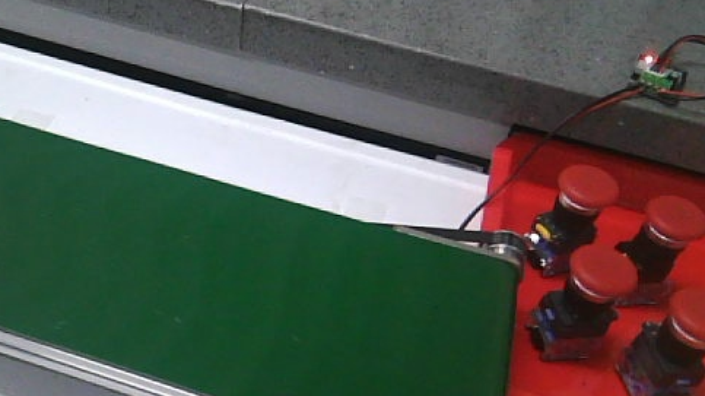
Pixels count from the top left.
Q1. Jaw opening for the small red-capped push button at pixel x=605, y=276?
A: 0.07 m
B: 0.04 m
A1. B: 0.04 m

